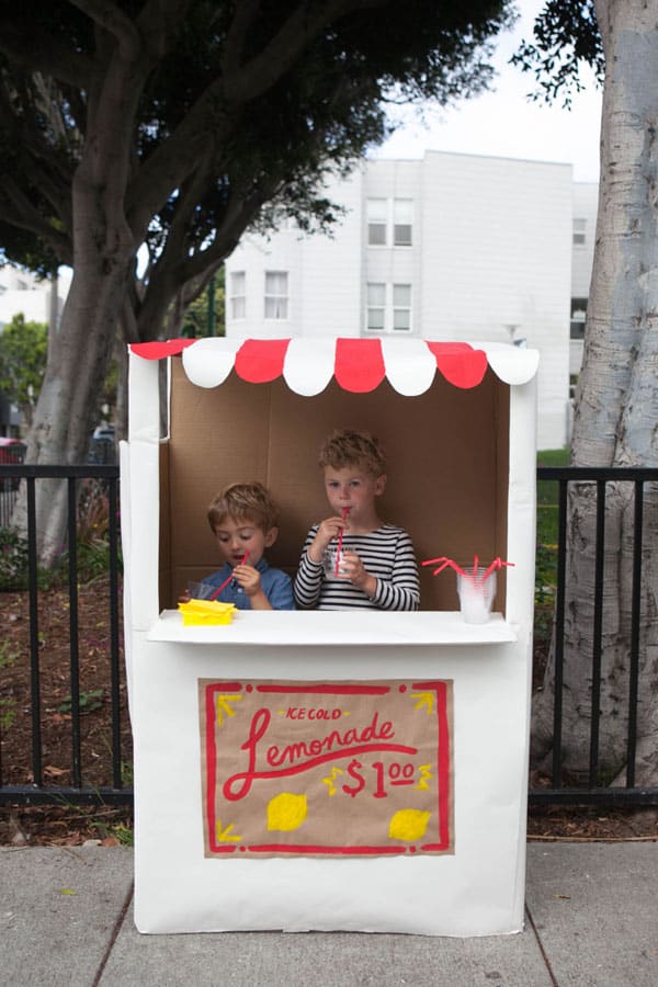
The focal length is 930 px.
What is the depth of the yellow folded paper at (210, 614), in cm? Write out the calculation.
Opposite edges: (178, 611), (236, 612)
True span ≈ 16.7 cm
Apparent span = √((236 - 178)² + (612 - 611)²) = 58 px
Distance from the camera = focal length × true span / apparent span = 930 × 16.7 / 58 = 267.8 cm
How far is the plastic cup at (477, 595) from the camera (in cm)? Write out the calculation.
Opposite edges: (479, 568), (479, 623)
True span ≈ 16.2 cm
Apparent span = 623 - 568 = 55 px
Distance from the camera = focal length × true span / apparent span = 930 × 16.2 / 55 = 273.9 cm
